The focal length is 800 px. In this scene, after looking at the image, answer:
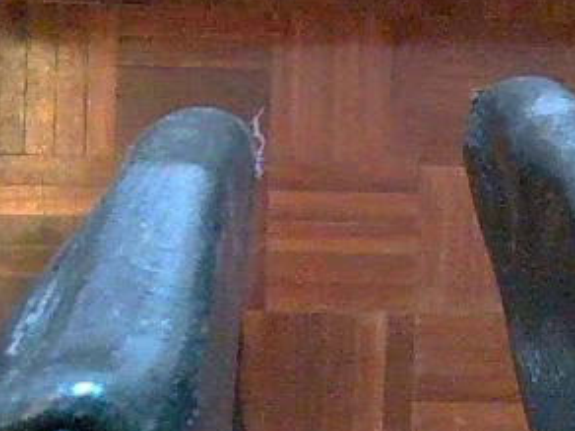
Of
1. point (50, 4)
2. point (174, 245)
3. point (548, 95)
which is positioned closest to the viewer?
point (174, 245)

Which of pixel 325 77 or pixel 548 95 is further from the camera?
pixel 325 77

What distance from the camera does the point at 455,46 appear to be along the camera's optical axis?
694 mm

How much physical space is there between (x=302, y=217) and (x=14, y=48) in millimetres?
284

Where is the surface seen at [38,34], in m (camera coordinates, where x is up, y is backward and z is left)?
(0.155, -0.692, 0.211)

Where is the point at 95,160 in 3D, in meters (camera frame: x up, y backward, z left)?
(0.048, -0.699, 0.163)

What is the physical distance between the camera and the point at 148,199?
6.9 cm

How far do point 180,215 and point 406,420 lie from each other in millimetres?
694

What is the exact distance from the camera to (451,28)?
0.692 metres

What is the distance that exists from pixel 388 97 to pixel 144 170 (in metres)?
0.641

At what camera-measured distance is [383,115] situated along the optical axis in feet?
2.294

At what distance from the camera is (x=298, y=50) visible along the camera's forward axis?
2.279 feet

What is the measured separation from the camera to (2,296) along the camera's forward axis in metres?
0.704

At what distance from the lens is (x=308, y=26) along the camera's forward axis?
0.693 m

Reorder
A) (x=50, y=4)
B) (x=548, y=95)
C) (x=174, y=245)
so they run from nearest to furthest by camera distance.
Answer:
(x=174, y=245) < (x=548, y=95) < (x=50, y=4)

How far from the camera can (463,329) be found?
716mm

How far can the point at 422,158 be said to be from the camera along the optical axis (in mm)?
703

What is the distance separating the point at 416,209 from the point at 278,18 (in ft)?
0.682

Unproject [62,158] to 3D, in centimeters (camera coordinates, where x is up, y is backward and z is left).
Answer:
(4.9, -69.8, 19.1)

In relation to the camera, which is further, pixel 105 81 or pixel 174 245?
pixel 105 81

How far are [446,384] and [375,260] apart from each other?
13.2 centimetres

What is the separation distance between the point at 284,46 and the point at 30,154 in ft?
0.775
